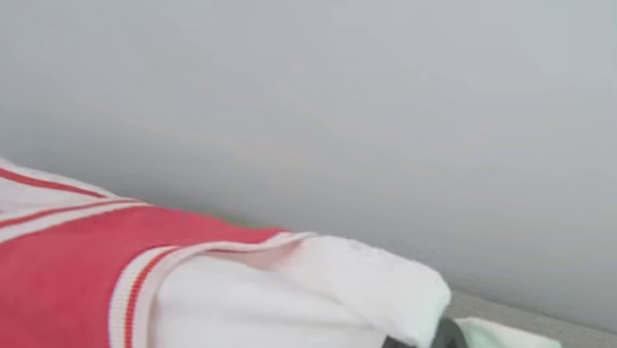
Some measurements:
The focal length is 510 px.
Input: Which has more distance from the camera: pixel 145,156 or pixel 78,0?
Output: pixel 145,156
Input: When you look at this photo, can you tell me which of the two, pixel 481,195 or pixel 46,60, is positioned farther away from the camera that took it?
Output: pixel 46,60
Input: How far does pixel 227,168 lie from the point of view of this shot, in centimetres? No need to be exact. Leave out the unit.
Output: 53
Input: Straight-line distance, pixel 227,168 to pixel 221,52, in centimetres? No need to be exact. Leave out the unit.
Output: 14
